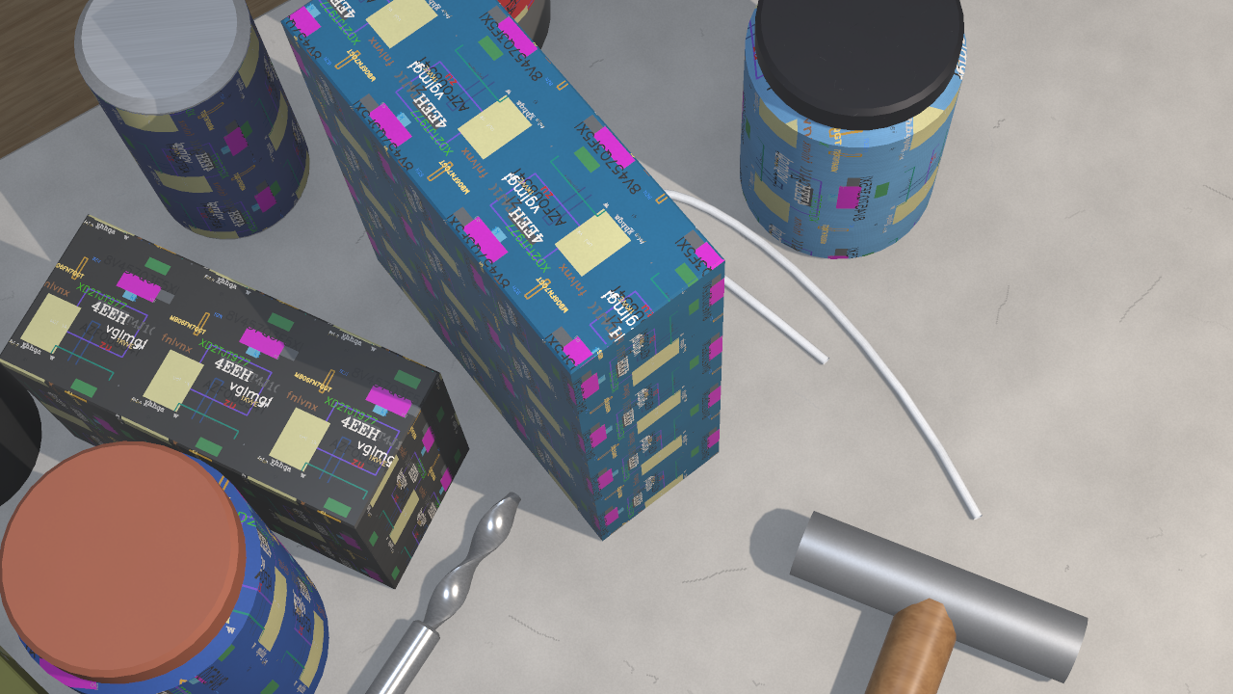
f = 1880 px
[request] please estimate depth for the box at (244,395)
Reply in plain English.
[reply] Estimated at 67.3 cm.
[request] How far back from the lens is the can at (196,109)? Reply in plain English.
[reply] 69.0 cm.
[request] How far off is the hammer at (934,608) from whoever took this picture? Reply in plain English.
[reply] Its depth is about 70.4 cm.
[request] Which is the closer of the two, the spot at (1052,647) or the spot at (219,622)? Reply in plain English.
[reply] Should be the spot at (219,622).
[request] Between the spot at (166,529) and the spot at (683,22), which is at greater depth? Reply in plain English.
[reply] The spot at (683,22) is more distant.
[request] Find the depth of the spot at (7,670). Reply in plain English.
[reply] 70.6 cm from the camera.
[request] In this photo, does the spot at (376,654) lie less than 100 cm from the point the shot was taken from?
[reply] Yep
